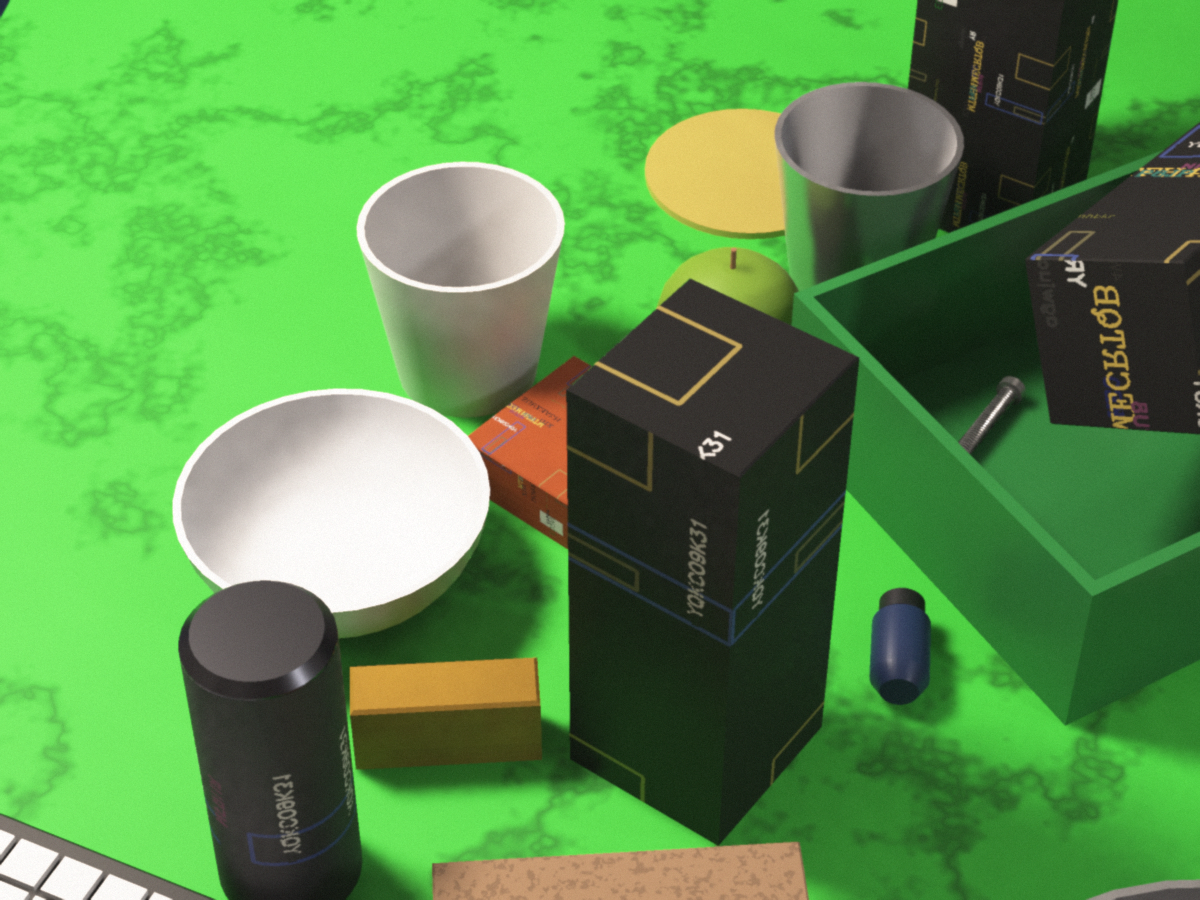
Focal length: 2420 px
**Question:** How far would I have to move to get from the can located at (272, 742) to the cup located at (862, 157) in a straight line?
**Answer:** 0.459 metres

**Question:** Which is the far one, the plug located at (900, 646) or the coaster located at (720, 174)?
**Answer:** the coaster

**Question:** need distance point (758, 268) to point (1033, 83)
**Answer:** 0.155 metres

